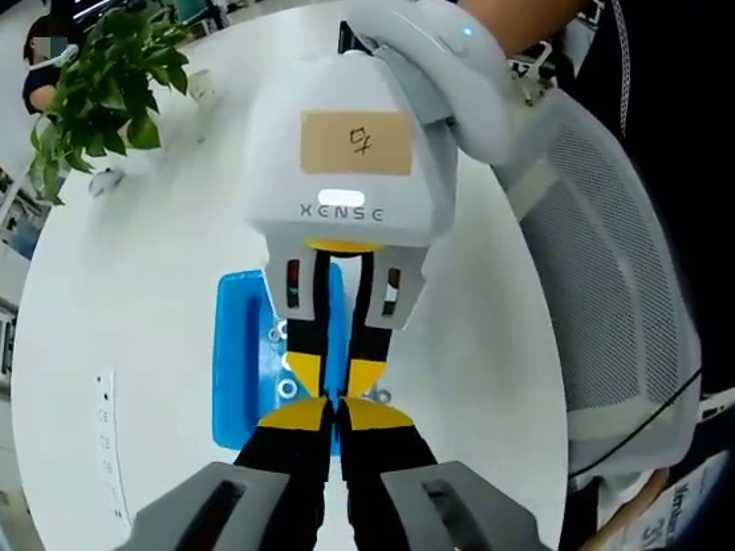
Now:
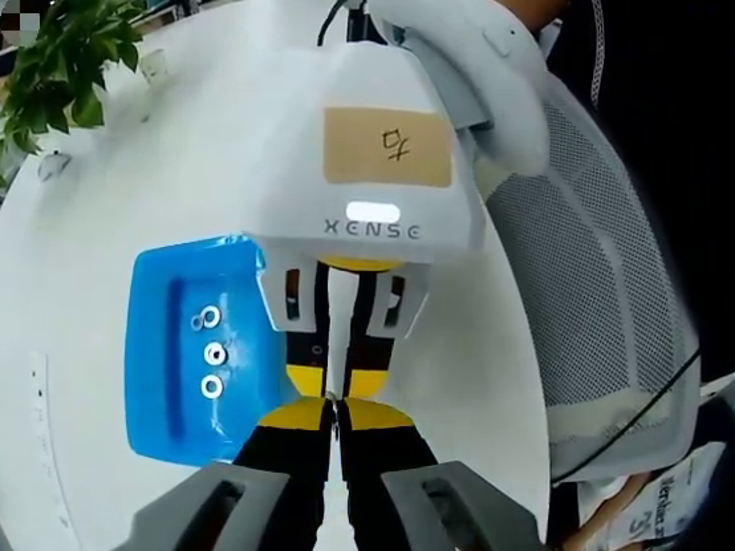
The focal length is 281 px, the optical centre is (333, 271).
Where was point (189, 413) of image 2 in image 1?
[266, 410]
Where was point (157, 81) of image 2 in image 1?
[205, 101]
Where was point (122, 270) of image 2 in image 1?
[196, 285]
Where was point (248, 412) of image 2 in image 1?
hidden
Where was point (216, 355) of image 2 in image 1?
hidden
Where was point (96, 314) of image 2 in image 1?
[170, 324]
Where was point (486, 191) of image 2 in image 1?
[520, 210]
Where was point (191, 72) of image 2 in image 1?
[238, 91]
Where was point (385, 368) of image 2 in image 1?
moved
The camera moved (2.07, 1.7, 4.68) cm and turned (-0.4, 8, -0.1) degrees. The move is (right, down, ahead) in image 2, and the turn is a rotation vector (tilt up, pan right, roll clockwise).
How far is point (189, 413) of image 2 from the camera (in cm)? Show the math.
Match in image 1: (266, 410)
Lens distortion: too large to triangulate
Depth by eye ~ 19.5 cm
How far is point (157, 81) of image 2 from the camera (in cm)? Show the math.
Match in image 1: (205, 101)
Lens distortion: too large to triangulate
Depth by eye ~ 42.6 cm
